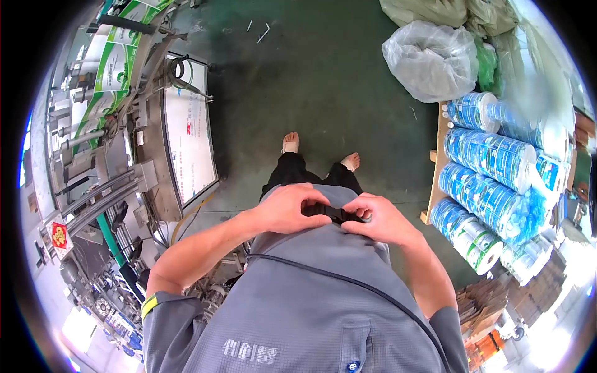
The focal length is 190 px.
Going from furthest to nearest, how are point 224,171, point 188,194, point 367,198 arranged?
point 224,171 > point 188,194 > point 367,198

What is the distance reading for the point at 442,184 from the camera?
1308mm

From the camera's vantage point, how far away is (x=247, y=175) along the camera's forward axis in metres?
1.44

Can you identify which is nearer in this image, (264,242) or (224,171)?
(264,242)

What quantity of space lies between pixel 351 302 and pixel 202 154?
1.25 metres

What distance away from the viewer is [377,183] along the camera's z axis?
4.909ft

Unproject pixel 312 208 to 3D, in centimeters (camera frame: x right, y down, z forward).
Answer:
(-0.3, 2.3, 37.0)

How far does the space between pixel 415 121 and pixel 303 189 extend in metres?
1.35

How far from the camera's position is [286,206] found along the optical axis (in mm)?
321

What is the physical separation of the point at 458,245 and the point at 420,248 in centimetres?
120.6

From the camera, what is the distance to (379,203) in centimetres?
33.3

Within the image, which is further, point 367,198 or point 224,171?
point 224,171

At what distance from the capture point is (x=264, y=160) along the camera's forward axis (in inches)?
55.77

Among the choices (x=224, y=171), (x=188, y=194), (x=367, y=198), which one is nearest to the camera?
(x=367, y=198)

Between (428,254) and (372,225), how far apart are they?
0.13 m

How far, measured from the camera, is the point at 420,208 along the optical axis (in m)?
1.57

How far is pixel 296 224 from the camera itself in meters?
0.32

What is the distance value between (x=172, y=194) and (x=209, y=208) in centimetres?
79.1

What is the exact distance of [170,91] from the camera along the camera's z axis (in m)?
0.68

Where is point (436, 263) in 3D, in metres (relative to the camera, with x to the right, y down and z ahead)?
(0.238, 0.131, 0.298)

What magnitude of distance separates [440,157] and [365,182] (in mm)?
669

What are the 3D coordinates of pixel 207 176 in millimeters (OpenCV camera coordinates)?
(-723, -138, 1159)
